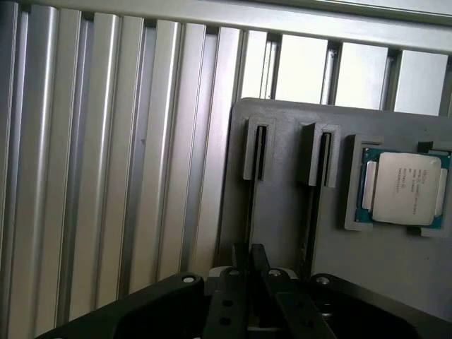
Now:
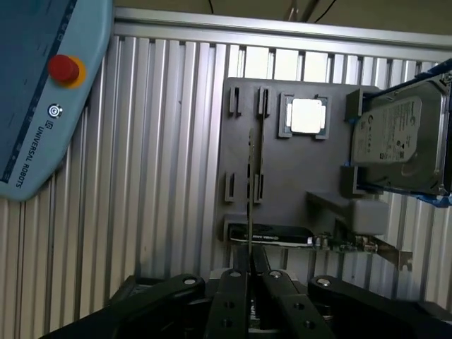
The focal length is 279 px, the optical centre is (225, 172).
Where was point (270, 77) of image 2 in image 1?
[326, 98]
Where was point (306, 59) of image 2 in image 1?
[403, 65]
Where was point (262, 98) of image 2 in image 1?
[318, 152]
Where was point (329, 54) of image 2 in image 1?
[450, 56]
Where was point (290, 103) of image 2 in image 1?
[374, 160]
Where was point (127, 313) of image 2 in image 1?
on the gripper
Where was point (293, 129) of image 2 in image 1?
[376, 216]
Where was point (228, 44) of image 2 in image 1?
[245, 29]
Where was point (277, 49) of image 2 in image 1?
[345, 42]
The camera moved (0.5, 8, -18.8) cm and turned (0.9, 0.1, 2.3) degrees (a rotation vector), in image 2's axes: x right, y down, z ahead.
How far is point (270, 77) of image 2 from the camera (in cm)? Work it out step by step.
Same point in image 1: (326, 98)
Lens distortion: small
Corrected for the turn = (326, 98) rotated by (-0.9, -0.1, -2.3) degrees = (322, 99)
Disparity in x = 322 − 270 = 52 px
Pixels from centre = 322 − 225 = 97 px
Depth = (focal length × move right − pixels from centre × move ahead) / disparity = (279 × 0.5 − 97 × (-18.8)) / 52 = (139.5 − (-1823.6)) / 52 = 1963.1 / 52 = 37.8 cm
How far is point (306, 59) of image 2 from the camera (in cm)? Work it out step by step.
Same point in image 1: (403, 65)
Lens distortion: small
Corrected for the turn = (403, 65) rotated by (-0.9, -0.1, -2.3) degrees = (397, 63)
Disparity in x = 397 − 306 = 91 px
Pixels from centre = 397 − 225 = 172 px
Depth = (focal length × move right − pixels from centre × move ahead) / disparity = (279 × 0.5 − 172 × (-18.8)) / 91 = (139.5 − (-3233.6)) / 91 = 3373.1 / 91 = 37.1 cm
